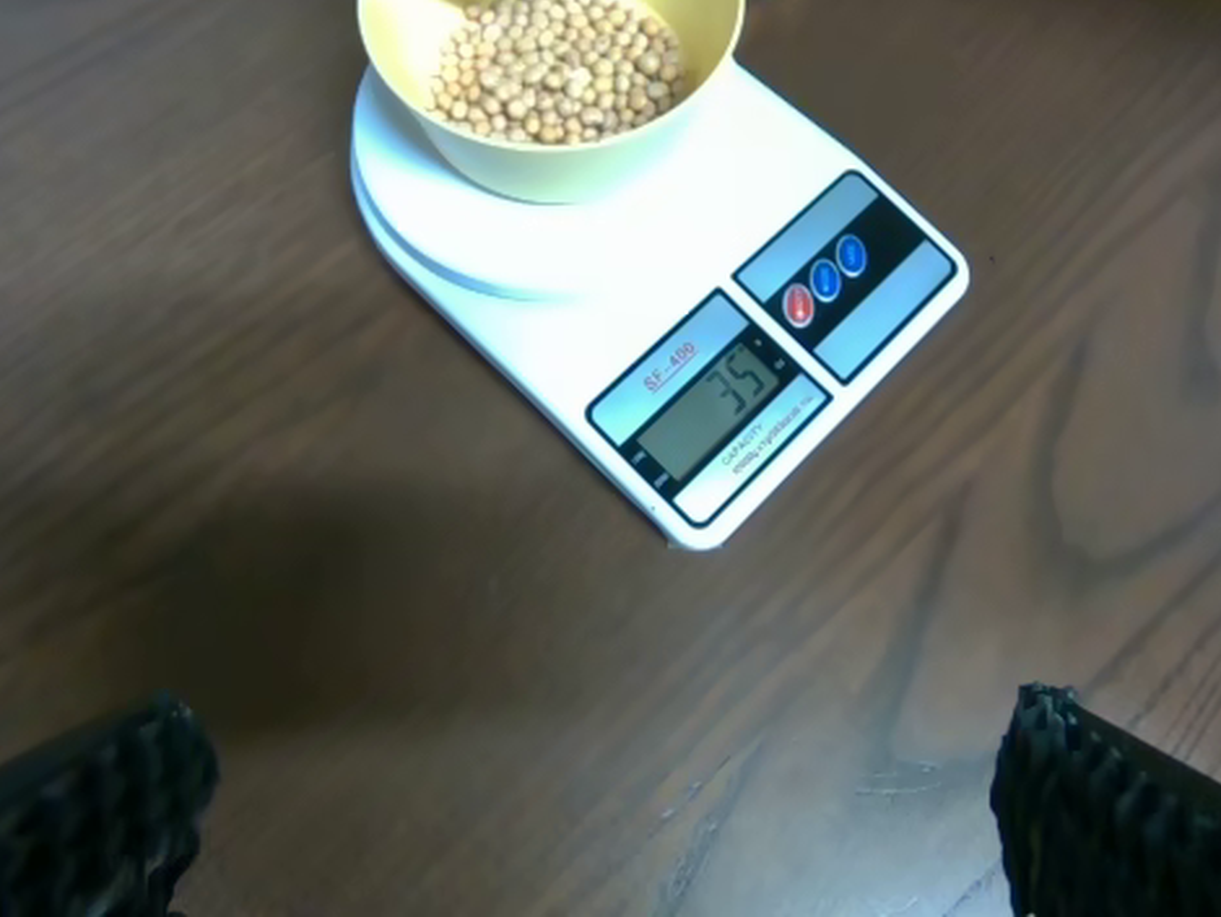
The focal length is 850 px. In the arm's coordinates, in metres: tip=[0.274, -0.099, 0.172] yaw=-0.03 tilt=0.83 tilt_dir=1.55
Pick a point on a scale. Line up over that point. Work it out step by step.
Scale: at (801, 372)
Spot straight below the gripper: (609, 770)
Offset right in the image ≈ 0.064 m
Offset up in the image ≈ 0.128 m
Image right, in the arm's axes = (cos(yaw), sin(yaw)) = (cos(-0.03), sin(-0.03)) = (1.000, -0.030)
Image up, in the arm's axes = (-sin(yaw), cos(yaw)) = (0.030, 1.000)
Move = offset right · image right + offset up · image up = 0.064 · (1.000, -0.030) + 0.128 · (0.030, 1.000) = (0.068, 0.126) m
Goal = tip + move = (0.274, -0.099) + (0.068, 0.126) = (0.342, 0.027) m
Length of the move = √(0.068² + 0.126²) = 0.143 m
Lined up before moving (within 0.02 m)? 0.143 ≥ 0.02, so no
